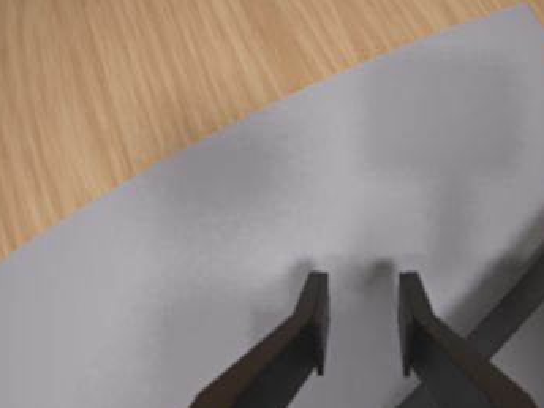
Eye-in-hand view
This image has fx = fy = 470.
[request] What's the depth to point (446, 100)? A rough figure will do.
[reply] That's 18 centimetres.
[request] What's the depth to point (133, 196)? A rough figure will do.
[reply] That's 20 centimetres.
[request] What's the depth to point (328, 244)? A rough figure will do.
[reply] That's 18 centimetres.
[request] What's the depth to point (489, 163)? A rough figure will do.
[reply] That's 18 centimetres.
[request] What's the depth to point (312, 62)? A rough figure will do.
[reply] That's 20 centimetres.
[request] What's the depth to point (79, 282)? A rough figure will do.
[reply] That's 19 centimetres.
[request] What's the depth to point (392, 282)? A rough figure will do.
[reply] It's about 17 centimetres away.
